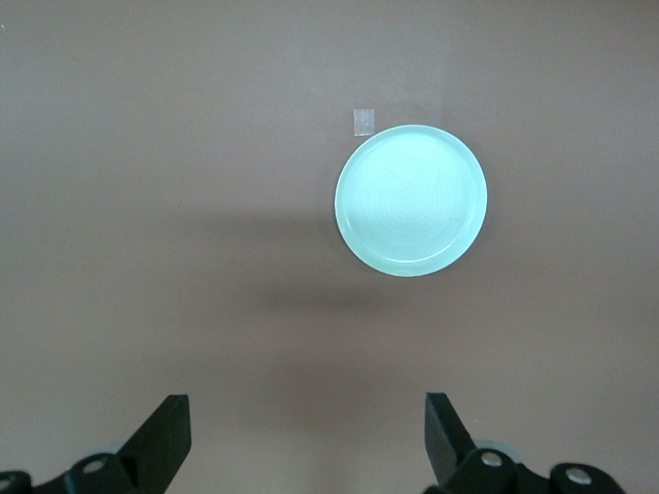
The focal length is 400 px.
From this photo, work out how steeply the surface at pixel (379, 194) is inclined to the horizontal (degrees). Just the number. 2
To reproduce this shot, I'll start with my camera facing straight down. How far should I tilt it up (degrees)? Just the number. 14
